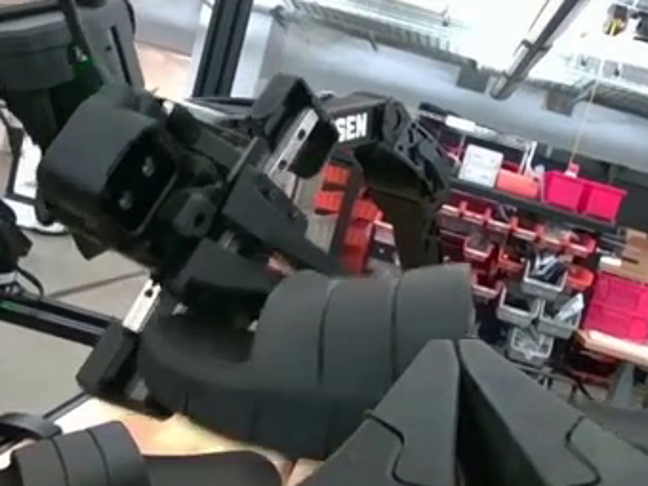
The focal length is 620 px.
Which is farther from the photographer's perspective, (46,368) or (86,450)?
(46,368)

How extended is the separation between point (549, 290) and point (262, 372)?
2.096 m

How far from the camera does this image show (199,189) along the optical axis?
302 millimetres

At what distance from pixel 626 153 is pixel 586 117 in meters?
0.411

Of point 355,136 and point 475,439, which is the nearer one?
point 475,439

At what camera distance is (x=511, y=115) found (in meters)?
4.651

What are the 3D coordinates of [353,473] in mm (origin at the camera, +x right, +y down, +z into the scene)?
(3, 23, 60)

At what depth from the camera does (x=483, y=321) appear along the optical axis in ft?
7.475

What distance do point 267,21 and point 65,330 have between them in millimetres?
4535

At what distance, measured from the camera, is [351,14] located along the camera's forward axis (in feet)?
15.445

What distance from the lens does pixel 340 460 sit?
0.210ft

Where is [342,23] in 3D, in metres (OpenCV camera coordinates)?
(0.153, -1.698, 4.838)

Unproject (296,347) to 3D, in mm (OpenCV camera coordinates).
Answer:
(-10, 41, 245)

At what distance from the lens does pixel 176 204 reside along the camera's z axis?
29.5cm

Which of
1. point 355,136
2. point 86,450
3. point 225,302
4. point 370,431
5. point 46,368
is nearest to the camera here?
point 370,431

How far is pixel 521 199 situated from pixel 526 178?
89mm

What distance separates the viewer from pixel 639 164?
446.0 cm

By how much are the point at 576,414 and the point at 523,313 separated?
2223 mm

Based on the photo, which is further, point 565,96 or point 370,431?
point 565,96

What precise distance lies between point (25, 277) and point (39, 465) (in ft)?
1.606

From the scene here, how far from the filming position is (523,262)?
7.277ft

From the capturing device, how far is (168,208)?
0.295 m

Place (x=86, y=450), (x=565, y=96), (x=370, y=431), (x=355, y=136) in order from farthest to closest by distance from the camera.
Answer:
(x=565, y=96) > (x=355, y=136) > (x=86, y=450) > (x=370, y=431)
